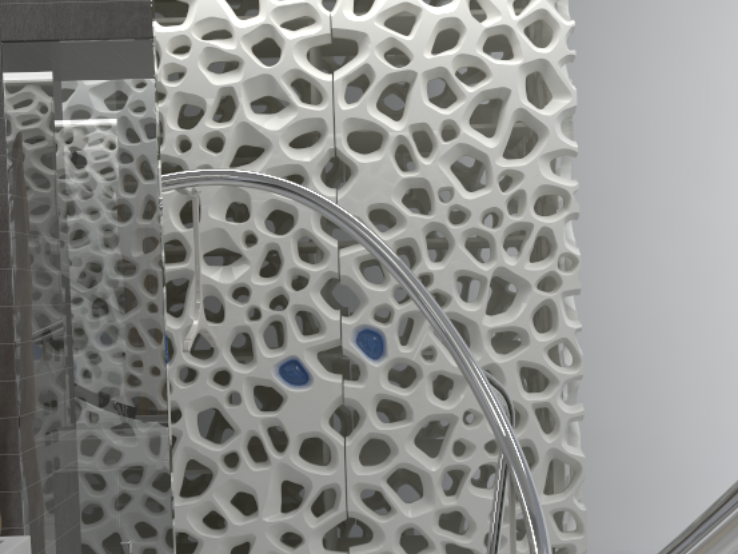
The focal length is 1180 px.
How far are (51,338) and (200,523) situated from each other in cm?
244

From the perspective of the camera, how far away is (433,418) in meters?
4.91

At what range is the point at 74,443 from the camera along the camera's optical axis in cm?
264

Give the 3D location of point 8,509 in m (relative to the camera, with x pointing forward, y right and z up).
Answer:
(2.64, -0.80, -0.52)

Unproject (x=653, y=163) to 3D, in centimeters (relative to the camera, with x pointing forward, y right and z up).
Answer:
(714, 172, 68)

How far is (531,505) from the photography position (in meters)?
3.29

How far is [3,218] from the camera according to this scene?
8.70 ft

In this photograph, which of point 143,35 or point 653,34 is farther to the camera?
point 653,34

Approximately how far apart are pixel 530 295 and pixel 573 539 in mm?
1035

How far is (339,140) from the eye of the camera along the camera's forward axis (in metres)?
4.90

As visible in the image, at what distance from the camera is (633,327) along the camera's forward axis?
7.13m

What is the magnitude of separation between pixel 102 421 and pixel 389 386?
237 cm

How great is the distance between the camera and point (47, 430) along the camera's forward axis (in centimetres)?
265

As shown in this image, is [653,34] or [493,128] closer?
[493,128]

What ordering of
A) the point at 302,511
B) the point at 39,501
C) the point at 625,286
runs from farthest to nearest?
the point at 625,286, the point at 302,511, the point at 39,501

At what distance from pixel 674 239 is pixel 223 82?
335cm

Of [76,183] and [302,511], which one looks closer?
[76,183]

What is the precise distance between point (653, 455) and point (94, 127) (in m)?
5.24

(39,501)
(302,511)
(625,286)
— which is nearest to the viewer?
(39,501)

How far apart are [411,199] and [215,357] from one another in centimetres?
158

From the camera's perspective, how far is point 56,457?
264 cm

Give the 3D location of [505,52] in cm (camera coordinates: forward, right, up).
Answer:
(608, 69, 114)

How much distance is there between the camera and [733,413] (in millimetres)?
7119
